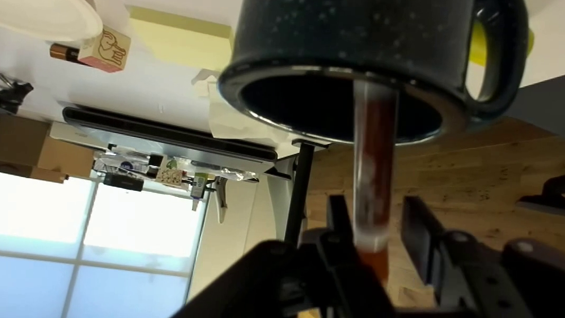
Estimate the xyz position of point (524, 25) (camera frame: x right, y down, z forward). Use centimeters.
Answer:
(10.9, -6.0, 17.0)

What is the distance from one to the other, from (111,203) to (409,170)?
2772mm

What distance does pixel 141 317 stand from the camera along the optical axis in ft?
12.57

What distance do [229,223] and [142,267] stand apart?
0.93 meters

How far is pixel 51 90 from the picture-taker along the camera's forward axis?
639 mm

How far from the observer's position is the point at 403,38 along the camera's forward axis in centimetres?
11.7

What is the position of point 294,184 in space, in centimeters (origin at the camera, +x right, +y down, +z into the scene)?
(2.2, 4.4, 66.9)

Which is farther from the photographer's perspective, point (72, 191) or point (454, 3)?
point (72, 191)

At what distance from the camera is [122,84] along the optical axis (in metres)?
0.53

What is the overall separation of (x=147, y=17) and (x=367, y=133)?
233mm

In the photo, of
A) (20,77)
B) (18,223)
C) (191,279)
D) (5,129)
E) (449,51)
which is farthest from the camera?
(191,279)

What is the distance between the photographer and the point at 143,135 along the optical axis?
2.358ft

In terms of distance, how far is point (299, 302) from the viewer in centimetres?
11.7

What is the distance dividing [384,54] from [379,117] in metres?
0.03

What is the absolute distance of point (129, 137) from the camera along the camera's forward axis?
0.74 meters

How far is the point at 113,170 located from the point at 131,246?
193.1 cm

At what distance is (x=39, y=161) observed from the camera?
3.875 ft

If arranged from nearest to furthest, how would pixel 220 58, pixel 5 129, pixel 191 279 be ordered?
pixel 220 58 → pixel 5 129 → pixel 191 279

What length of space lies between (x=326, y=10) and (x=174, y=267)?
4134 mm

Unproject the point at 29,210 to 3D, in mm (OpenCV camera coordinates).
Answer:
(-2213, 452, 3561)

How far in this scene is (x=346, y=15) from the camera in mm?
118

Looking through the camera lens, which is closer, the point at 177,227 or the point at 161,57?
the point at 161,57

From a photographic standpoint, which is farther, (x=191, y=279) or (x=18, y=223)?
(x=191, y=279)
